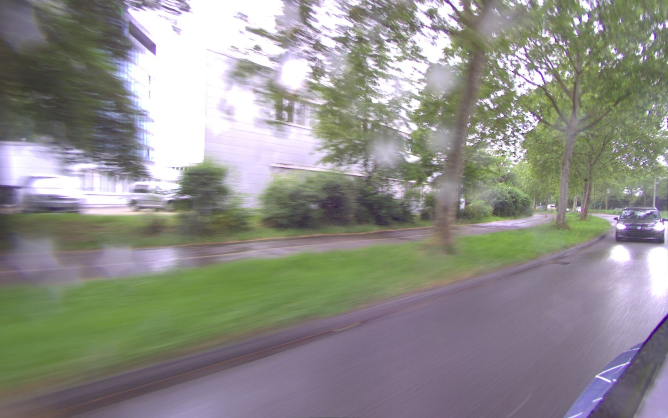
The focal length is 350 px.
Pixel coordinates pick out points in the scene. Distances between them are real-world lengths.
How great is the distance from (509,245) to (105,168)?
1334 cm

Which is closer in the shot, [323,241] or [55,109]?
[55,109]

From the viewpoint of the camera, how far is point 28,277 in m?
6.47

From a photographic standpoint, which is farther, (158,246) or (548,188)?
(548,188)

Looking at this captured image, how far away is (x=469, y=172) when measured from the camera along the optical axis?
27682 millimetres

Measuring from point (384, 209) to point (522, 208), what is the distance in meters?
33.2

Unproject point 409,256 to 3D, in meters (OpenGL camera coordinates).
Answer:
(1.88, -1.17, -8.13)

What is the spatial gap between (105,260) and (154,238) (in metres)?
2.85

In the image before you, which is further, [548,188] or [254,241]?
[548,188]

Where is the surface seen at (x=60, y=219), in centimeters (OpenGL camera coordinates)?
(-872, -45, -1118)

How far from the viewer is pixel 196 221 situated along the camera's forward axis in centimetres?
1256

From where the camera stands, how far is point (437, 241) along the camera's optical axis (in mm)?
9474

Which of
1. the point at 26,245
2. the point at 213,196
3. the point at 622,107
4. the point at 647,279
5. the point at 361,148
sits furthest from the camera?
the point at 622,107

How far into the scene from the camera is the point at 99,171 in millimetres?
11051

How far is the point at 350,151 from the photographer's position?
19240mm

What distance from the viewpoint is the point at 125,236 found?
422 inches

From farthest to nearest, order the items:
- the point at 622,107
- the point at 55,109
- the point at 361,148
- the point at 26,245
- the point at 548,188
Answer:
the point at 548,188, the point at 622,107, the point at 361,148, the point at 26,245, the point at 55,109

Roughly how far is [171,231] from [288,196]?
474cm

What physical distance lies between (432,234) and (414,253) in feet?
3.70

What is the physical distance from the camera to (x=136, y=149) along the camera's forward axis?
1089 cm

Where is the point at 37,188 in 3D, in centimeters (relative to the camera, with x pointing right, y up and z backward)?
(-1032, 55, -1219)

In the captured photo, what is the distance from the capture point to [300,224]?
15.2 m

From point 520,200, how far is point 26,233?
136 ft
